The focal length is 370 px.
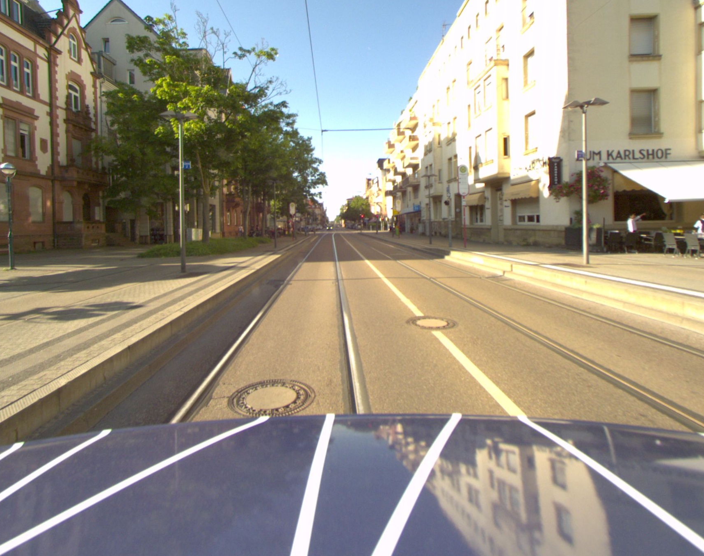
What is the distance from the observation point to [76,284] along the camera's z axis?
32.8 feet

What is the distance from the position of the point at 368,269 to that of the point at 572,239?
963 cm

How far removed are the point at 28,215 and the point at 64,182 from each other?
342cm

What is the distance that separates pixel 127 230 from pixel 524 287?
109 feet

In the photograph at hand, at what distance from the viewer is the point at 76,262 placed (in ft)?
53.8

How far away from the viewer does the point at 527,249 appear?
61.9 ft

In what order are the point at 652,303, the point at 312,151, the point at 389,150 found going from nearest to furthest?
1. the point at 652,303
2. the point at 312,151
3. the point at 389,150

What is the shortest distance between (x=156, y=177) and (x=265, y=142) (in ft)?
29.7

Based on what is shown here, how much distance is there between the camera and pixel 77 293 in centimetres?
849

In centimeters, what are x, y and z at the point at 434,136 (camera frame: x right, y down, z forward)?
(793, -1368, 3499)

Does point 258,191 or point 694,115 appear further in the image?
point 258,191

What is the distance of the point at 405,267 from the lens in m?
14.3

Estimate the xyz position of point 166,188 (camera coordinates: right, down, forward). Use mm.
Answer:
(-13424, -6452, 25652)

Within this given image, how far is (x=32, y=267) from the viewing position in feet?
48.6

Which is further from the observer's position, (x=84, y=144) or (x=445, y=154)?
(x=445, y=154)

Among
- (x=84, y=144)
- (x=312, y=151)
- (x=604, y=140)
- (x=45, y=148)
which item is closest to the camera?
(x=604, y=140)

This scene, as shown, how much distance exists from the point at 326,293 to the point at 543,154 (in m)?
15.6

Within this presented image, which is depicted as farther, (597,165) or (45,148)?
(45,148)

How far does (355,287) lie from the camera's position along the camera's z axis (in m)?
9.98

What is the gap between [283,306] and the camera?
26.0 ft

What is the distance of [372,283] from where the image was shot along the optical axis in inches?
410

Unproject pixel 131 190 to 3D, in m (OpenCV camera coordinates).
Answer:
(-15.88, -6.25, 25.33)

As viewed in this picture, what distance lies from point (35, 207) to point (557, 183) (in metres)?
29.6
